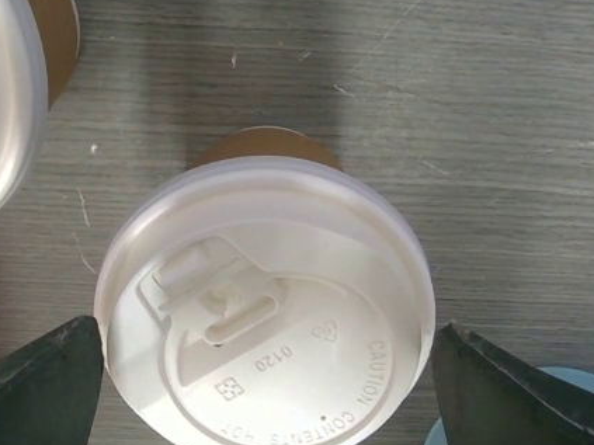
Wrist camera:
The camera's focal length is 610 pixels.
Would you say the spot at [472, 365] or the spot at [273, 27] is farther from the camera? Answer: Looking at the spot at [472, 365] and the spot at [273, 27], the one further back is the spot at [273, 27].
how much behind the spot at [382, 375] is the spot at [302, 42]
Answer in meters. Answer: Along the depth axis, the spot at [302, 42] lies beyond the spot at [382, 375] by 0.073 m.
Out of the spot at [580, 434] and the spot at [226, 260], which one is the farther away? Answer: Out of the spot at [580, 434] and the spot at [226, 260], the one further from the camera is the spot at [226, 260].
what depth is the spot at [163, 326] at
Answer in meters. Answer: From the look of it, the spot at [163, 326] is 0.138 m from the camera.
